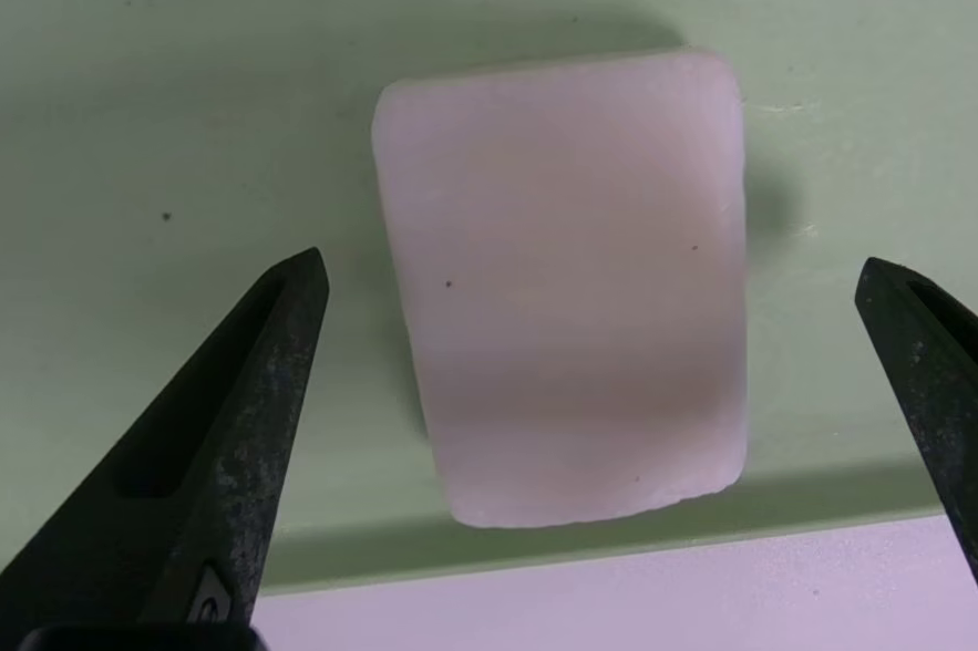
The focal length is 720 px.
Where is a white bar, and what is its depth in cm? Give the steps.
Position in the image: (565, 288)
Endpoints: (549, 63), (607, 519)
Span in the image = √((607 - 549)² + (519 - 63)²) = 460 px
Real span ≈ 8.3 cm
Distance from the camera = focal length × real span / span in the image = 720 × 8.3 / 460 = 13.0 cm
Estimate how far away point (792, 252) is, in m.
0.148
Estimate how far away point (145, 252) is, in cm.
14.4
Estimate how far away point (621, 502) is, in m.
0.134
